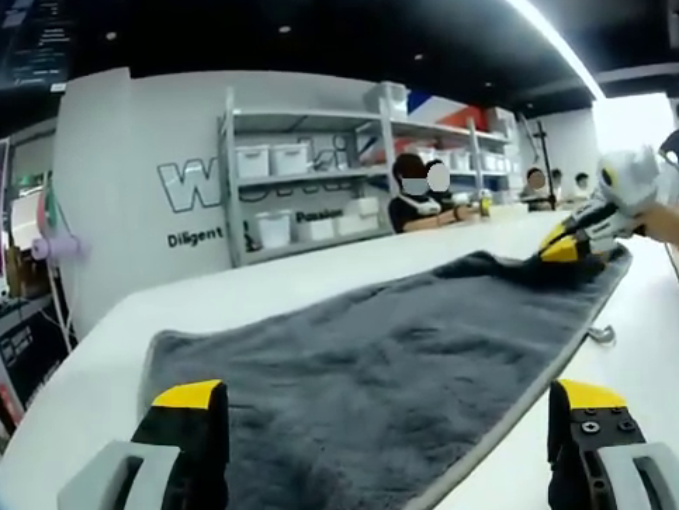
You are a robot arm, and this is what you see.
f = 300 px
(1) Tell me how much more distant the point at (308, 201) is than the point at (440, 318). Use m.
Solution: Approx. 2.75m.
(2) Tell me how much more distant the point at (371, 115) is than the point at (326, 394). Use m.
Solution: Approx. 2.46m.
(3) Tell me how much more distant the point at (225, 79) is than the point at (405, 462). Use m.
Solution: Approx. 2.40m.
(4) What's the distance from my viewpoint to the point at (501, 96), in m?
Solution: Approx. 4.01m.
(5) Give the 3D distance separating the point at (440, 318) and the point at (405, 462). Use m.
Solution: Approx. 0.20m.
